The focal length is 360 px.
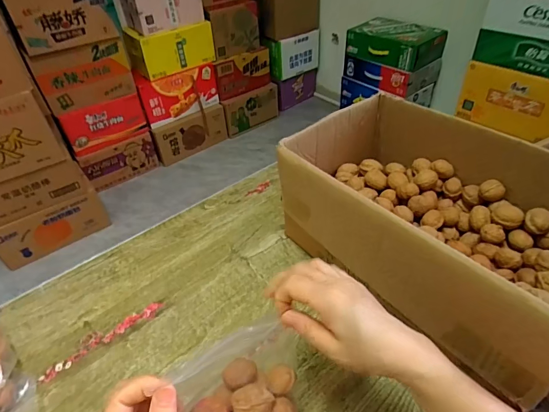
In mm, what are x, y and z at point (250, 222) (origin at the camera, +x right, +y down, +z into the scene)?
(-44, 30, 649)

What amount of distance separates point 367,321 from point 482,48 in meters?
1.257

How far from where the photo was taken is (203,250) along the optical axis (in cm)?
60.6

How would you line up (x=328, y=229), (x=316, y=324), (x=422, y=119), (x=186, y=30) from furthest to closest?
(x=186, y=30) > (x=422, y=119) > (x=328, y=229) > (x=316, y=324)

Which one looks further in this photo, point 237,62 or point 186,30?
point 237,62

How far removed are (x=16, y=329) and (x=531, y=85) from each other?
4.790 ft

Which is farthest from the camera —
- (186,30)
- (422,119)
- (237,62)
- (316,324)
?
(237,62)

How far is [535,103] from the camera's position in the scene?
46.00 inches

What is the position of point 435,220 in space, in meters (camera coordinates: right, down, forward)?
(0.233, 0.021, 0.523)

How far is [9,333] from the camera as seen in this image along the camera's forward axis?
50.3 cm

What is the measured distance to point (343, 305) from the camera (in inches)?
11.96

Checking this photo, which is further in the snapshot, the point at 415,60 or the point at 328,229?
the point at 415,60

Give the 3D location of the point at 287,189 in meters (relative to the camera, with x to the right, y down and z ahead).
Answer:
(0.018, -0.024, 0.526)

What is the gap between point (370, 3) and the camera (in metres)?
1.900

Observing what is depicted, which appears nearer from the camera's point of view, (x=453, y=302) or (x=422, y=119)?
(x=453, y=302)

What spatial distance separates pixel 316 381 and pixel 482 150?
39.6 cm

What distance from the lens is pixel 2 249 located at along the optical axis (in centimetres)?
136.0

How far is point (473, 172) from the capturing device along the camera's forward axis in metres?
0.550

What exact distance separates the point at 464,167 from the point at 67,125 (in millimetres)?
1577

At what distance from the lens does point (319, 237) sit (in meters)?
0.507

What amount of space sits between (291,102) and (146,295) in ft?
6.198

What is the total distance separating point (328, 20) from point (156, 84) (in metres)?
1.070

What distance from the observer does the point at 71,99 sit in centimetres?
152.3
